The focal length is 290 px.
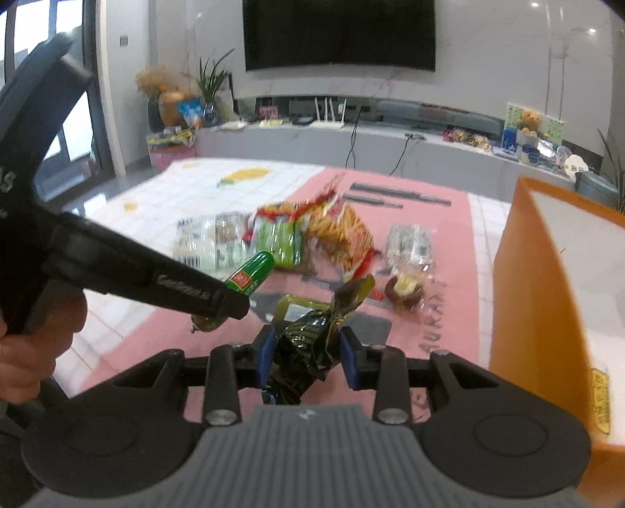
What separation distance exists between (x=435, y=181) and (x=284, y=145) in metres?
0.895

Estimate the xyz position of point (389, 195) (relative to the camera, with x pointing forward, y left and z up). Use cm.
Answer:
(46.1, -13.1, 11.1)

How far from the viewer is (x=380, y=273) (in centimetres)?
29.3

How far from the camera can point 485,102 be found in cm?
123.9

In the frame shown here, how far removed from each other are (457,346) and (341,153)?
4.910 ft

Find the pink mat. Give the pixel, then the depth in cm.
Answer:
(449, 243), 34.1 cm

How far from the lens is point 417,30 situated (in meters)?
1.097

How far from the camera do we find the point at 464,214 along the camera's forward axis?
408 millimetres

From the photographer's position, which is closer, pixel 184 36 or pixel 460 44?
pixel 460 44

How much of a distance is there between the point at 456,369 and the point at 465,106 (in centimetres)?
175.5

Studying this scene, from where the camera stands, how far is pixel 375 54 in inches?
50.41

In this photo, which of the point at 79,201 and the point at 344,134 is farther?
the point at 79,201

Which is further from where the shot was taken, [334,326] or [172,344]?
[172,344]

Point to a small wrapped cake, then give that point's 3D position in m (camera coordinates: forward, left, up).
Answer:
[405,287], at (0.231, -0.079, -0.019)

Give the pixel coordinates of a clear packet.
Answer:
[410, 239]

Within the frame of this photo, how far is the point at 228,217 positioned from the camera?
0.350 m

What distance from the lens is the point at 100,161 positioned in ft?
6.903

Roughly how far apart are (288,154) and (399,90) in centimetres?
77.8

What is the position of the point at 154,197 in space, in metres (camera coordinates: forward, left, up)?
(0.512, 0.306, 0.131)

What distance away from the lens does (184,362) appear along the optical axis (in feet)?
0.287
